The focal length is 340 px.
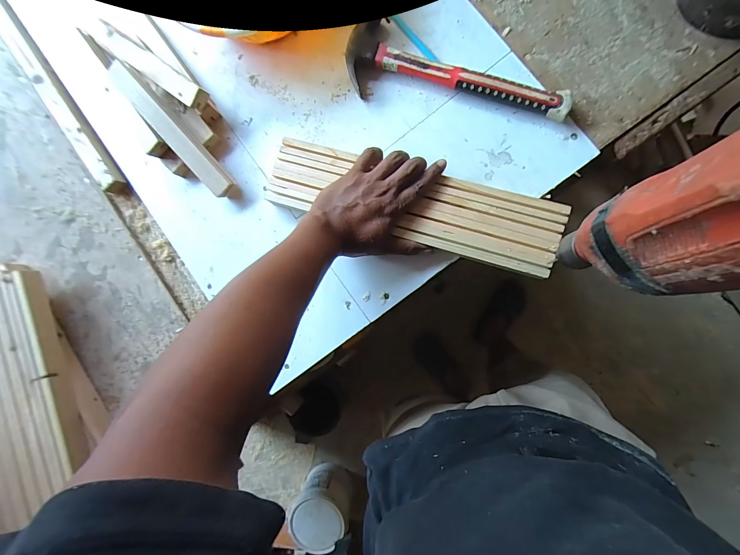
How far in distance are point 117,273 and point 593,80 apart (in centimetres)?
65.0

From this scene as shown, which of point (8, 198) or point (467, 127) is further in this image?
point (8, 198)

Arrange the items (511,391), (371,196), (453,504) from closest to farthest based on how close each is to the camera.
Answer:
1. (453,504)
2. (371,196)
3. (511,391)

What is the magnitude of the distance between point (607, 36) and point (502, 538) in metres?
0.522

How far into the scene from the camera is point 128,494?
124 mm

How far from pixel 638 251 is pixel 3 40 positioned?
814mm

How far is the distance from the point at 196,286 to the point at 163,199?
4.92 inches

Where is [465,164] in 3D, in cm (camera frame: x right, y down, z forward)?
(11.7, -13.8, 41.4)

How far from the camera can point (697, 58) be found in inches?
15.37

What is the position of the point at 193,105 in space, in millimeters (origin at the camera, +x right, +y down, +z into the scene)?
(-215, -210, 414)

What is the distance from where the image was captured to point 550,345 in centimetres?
119.8

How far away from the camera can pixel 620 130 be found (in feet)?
1.306

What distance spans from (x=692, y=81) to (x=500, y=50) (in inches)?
8.64

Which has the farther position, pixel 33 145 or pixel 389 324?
pixel 389 324

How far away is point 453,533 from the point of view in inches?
8.30

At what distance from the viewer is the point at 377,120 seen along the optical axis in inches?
17.05

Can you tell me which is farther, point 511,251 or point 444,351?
point 444,351

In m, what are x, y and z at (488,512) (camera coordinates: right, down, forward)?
(0.076, 0.152, 0.220)

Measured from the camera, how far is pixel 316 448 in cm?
129.4

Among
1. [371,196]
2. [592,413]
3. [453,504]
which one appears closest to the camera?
[453,504]

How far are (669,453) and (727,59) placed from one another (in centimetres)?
132.9

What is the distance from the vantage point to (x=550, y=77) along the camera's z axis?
40.7cm

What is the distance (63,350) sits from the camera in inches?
17.41
